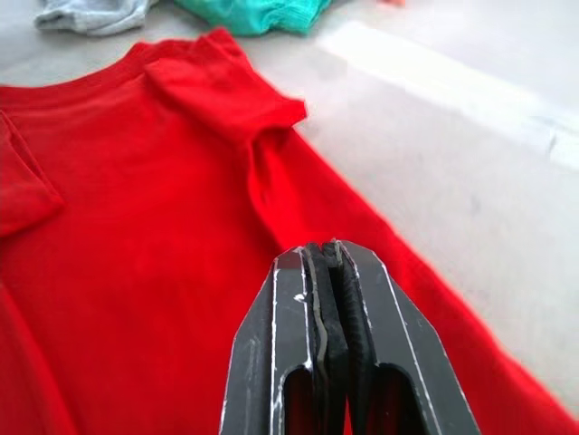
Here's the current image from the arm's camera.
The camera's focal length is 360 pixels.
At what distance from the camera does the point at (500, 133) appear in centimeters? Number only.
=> 21.3
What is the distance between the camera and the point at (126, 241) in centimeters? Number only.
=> 17.1
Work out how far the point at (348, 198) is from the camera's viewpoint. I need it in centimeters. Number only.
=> 17.8
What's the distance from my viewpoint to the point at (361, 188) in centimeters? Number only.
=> 18.8
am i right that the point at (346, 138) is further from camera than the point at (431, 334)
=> Yes.
